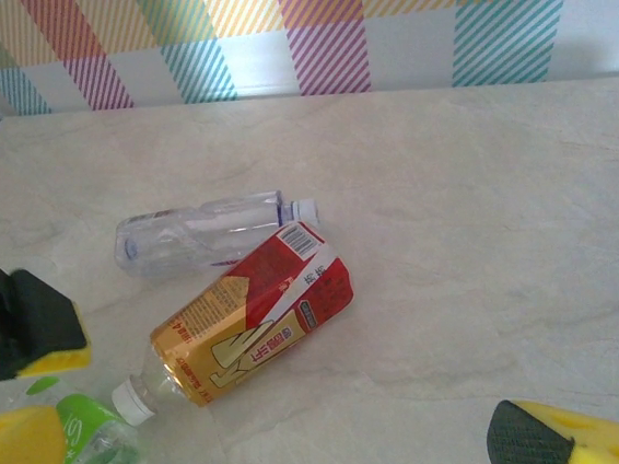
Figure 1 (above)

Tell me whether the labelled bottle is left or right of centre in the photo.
Left
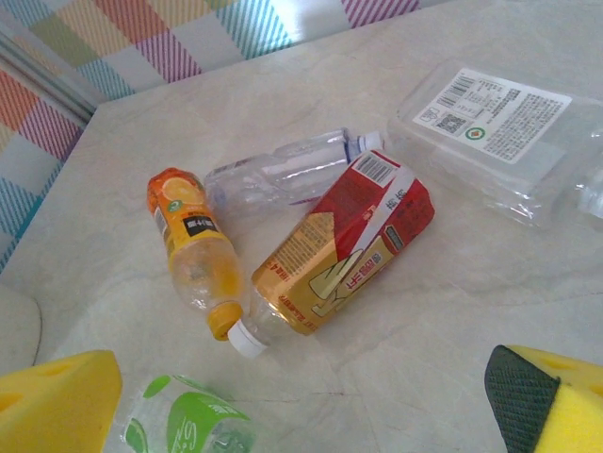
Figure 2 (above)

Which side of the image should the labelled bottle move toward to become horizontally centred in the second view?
Right
